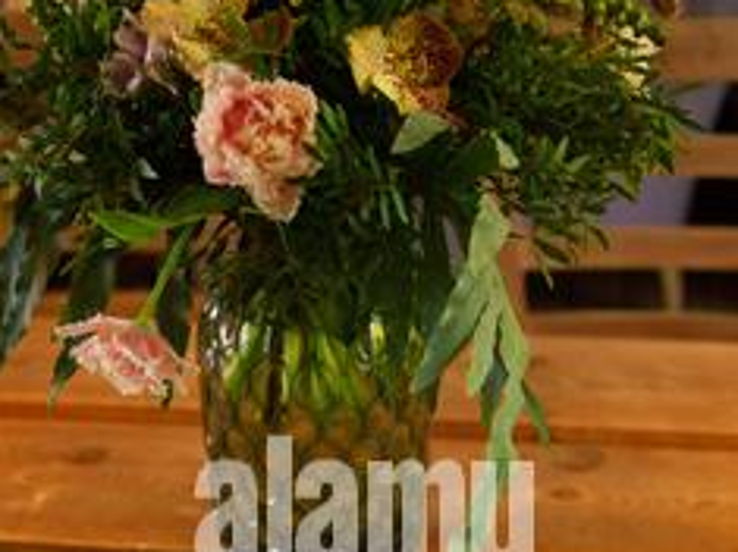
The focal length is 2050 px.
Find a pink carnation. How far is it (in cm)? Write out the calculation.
Pixel: (259, 136)
Endpoints: (224, 67), (293, 214)
Apparent span = sqrt((293 - 224)^2 + (214 - 67)^2) = 162 px
Actual span: about 9.7 cm
Depth = focal length * actual span / apparent span = 2050 * 9.7 / 162 = 122.7 cm
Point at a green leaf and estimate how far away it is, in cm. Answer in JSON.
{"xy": [14, 290], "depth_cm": 135.8}
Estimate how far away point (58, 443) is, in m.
1.81
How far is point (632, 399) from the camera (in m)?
1.86
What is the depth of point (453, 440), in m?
1.78
